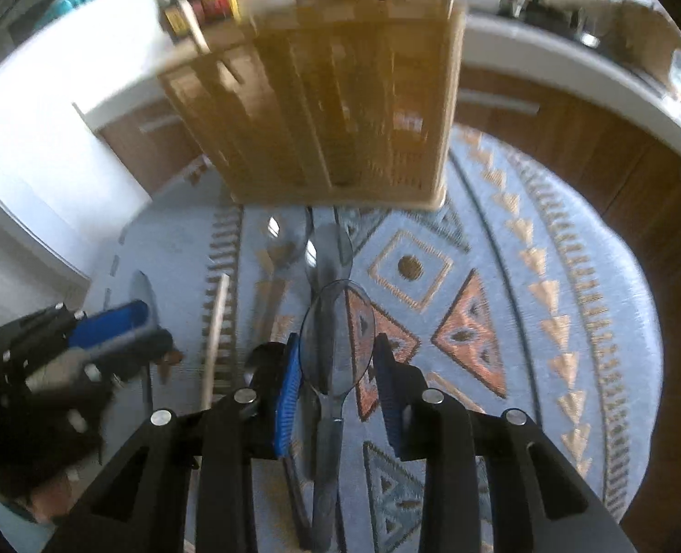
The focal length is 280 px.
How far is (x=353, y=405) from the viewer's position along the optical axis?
0.507ft

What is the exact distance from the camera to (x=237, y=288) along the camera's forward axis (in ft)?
0.663

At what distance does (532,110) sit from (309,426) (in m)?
0.401

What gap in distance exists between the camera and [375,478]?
13.3 cm

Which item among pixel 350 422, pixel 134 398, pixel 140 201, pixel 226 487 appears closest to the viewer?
pixel 226 487

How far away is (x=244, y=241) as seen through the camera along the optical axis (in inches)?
8.66

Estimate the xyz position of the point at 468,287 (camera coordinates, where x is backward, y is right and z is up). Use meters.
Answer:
(-0.174, 0.085, -0.007)

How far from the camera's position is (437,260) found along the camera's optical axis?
0.186 metres

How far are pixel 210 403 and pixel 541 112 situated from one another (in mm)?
455

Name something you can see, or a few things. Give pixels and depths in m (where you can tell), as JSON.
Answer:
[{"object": "clear grey spoon", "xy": [336, 340]}, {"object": "patterned rug", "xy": [547, 262], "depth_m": 0.170}, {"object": "yellow slotted basket", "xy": [341, 115], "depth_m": 0.141}]

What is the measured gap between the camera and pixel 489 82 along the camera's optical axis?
233 mm

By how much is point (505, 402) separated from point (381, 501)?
0.095m

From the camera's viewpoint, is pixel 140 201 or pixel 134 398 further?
pixel 140 201

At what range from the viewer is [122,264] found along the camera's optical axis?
0.241 meters

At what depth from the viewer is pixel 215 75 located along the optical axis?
0.388ft

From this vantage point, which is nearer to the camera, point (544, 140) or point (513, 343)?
point (513, 343)

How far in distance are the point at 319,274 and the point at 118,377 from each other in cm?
14.3

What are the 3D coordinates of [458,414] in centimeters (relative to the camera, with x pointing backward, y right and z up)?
(-7.0, 3.4, -4.0)
